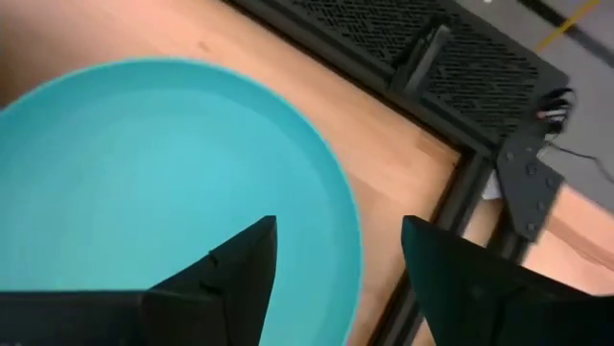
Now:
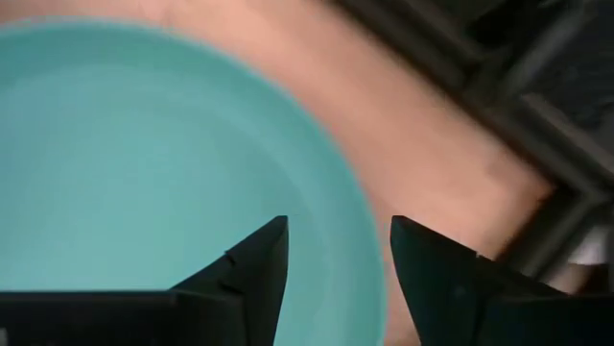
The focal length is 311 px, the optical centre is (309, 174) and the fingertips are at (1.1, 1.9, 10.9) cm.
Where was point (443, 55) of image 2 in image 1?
[370, 71]
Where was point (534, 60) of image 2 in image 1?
[424, 70]
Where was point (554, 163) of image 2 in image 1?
[455, 134]
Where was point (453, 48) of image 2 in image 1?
[374, 67]
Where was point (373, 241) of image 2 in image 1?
[356, 221]
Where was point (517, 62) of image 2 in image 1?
[414, 73]
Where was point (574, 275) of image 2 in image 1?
[487, 210]
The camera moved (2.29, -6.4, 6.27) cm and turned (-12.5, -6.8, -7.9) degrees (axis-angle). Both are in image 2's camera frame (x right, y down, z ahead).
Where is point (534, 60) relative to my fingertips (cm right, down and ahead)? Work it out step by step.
Match in image 1: (424, 70)
Lens distortion: small
Without the rotation = (424, 70) rotated by (12.5, 6.8, 7.9) degrees = (504, 1)
Disparity in y = 1 - 60 = -59 px
Pixels from centre = 1 - 174 = -173 px
Depth = (focal length × move down - pixels from centre × move ahead) / disparity = (311 × (-6.4) - (-173) × 6.27) / (-59) = (-1990.4 - (-1084.71)) / (-59) = -905.69 / (-59) = 15.4 cm
Right of the camera ≈ 11.3 cm
Down from the camera ≈ -5.7 cm
Offset = (right, down, depth) - fingertips = (11.3, -5.7, 15.4) - (1.1, 1.9, 10.9) = (10.2, -7.6, 4.5) cm
Is that point where the fingertips would close? no
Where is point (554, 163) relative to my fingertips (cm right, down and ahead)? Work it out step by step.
Match in image 1: (455, 134)
Lens distortion: small
Without the rotation = (455, 134) rotated by (12.5, 6.8, 7.9) degrees = (521, 83)
Disparity in y = 83 - 163 = -80 px
Pixels from centre = 83 - 174 = -91 px
Depth = (focal length × move down - pixels from centre × move ahead) / disparity = (311 × (-6.4) - (-91) × 6.27) / (-80) = (-1990.4 - (-570.57)) / (-80) = -1419.83 / (-80) = 17.7 cm
Right of the camera ≈ 14.2 cm
Down from the camera ≈ -0.6 cm
Offset = (right, down, depth) - fingertips = (14.2, -0.6, 17.7) - (1.1, 1.9, 10.9) = (13.1, -2.5, 6.8) cm
Is that point where the fingertips would close? no
